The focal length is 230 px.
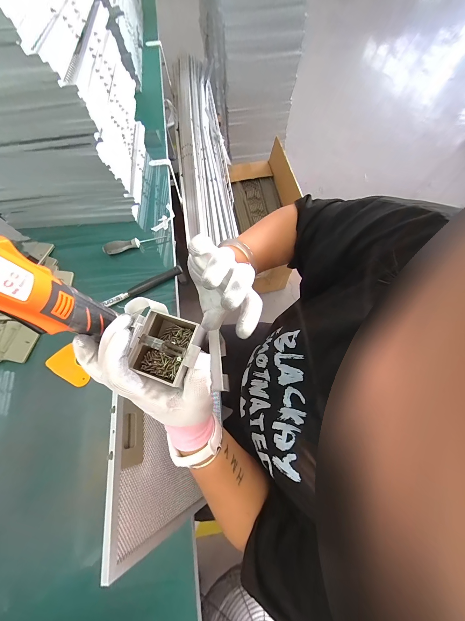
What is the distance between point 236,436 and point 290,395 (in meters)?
0.383

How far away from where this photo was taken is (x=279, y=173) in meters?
1.088

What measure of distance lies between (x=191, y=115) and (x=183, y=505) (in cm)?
128.2

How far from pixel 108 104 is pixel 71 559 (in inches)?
53.16

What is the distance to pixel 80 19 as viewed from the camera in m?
0.379

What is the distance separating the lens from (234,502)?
296mm

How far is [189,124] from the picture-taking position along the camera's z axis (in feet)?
3.170

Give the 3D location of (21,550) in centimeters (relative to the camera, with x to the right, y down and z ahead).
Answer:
(-66.6, 75.5, 73.8)

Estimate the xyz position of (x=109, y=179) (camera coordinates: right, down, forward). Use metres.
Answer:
(-0.270, -0.287, 0.513)

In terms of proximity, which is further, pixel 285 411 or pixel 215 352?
pixel 285 411

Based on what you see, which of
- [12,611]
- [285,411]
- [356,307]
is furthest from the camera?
[12,611]

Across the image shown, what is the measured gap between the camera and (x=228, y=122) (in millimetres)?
1311

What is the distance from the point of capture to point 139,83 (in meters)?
0.827

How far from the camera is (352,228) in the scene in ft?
0.955

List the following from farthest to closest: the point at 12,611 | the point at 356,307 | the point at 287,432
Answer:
the point at 12,611, the point at 287,432, the point at 356,307

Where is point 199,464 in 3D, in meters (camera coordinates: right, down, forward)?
(-0.039, 0.179, 0.273)

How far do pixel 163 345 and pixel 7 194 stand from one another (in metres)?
0.626

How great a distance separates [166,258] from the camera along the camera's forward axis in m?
0.772

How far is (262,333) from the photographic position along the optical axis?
0.722m

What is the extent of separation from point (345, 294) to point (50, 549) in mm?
1223

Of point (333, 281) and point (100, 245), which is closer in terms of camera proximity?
point (333, 281)

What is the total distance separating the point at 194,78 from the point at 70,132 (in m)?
1.034

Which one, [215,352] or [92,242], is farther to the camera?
[92,242]
